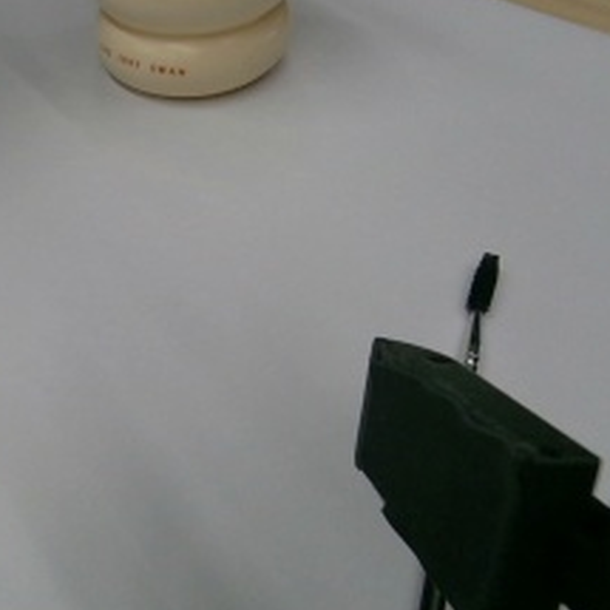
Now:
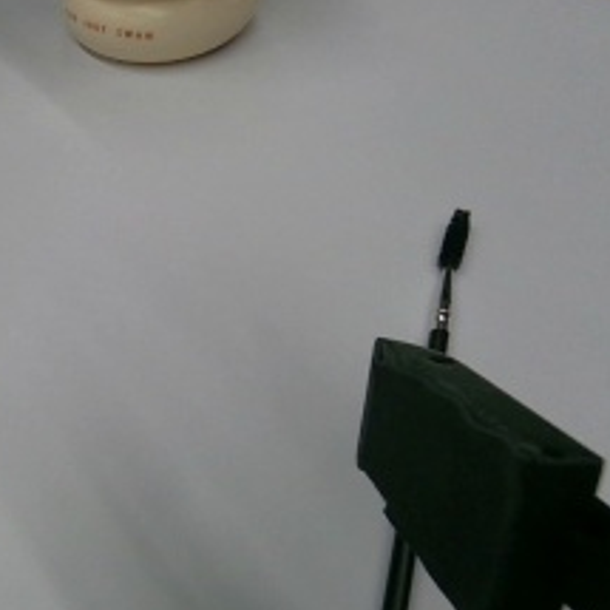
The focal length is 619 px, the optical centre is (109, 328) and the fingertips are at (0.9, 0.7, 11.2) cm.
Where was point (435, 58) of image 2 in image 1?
[463, 100]
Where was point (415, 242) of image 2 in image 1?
[443, 283]
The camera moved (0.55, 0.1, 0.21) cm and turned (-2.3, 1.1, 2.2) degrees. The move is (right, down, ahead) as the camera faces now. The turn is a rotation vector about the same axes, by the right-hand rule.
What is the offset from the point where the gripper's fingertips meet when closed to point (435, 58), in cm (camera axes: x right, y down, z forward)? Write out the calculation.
In image 1: (463, 100)
Lens distortion: small
With the camera's turn undone = (463, 100) rotated by (2.3, -1.1, -2.2) degrees = (443, 61)
Parallax in x = 443 - 435 = 8 px, too small to triangulate
Depth by eye ≈ 28.7 cm
Right of the camera ≈ 15.3 cm
Down from the camera ≈ -12.7 cm
Offset = (right, down, depth) - fingertips = (15.3, -12.7, 28.7) - (0.9, 0.7, 11.2) = (14.4, -13.4, 17.5) cm
Between the fingers? no
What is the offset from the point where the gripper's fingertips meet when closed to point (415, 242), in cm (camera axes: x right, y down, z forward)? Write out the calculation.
In image 1: (443, 283)
Lens distortion: small
With the camera's turn undone = (443, 283) rotated by (2.3, -1.1, -2.2) degrees = (427, 246)
Parallax in x = 427 - 415 = 12 px
Pixels from centre = 427 - 109 = 318 px
Depth = (focal length · move right - pixels from centre · move ahead) / parallax = (619 · 0.55 - 318 · 0.21) / 12 = (340.45 - 66.78) / 12 = 273.67 / 12 = 22.8 cm
Right of the camera = (x - centre x) · depth / focal length = (415 - 109) · 22.8 / 619 = 11.3 cm
Down from the camera = (y - centre y) · depth / focal length = (242 - 328) · 22.8 / 619 = -3.2 cm
Offset = (right, down, depth) - fingertips = (11.3, -3.2, 22.8) - (0.9, 0.7, 11.2) = (10.4, -3.9, 11.6) cm
Between the fingers? no
